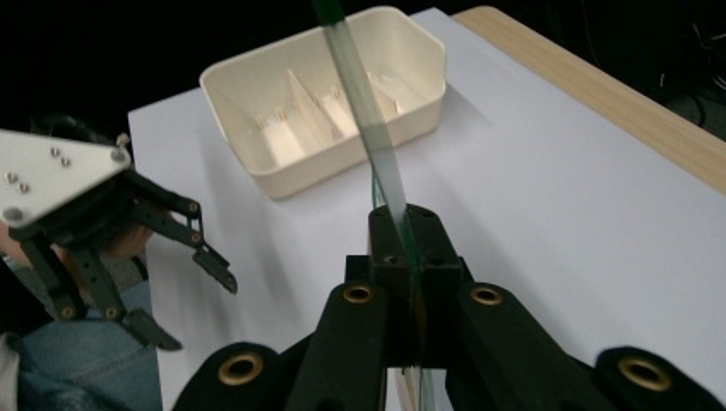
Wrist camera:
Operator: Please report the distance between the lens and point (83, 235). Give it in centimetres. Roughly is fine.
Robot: Point (83, 235) sits about 23 cm away.
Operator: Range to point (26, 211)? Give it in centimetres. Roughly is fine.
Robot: I'd say 20 cm.
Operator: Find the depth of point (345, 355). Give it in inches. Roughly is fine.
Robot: Roughly 2 in from the viewpoint.
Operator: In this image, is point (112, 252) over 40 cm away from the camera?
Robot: nope
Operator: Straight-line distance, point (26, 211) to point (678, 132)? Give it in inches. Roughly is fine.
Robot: About 23 in.
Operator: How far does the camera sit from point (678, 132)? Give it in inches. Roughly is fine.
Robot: Depth: 17 in.
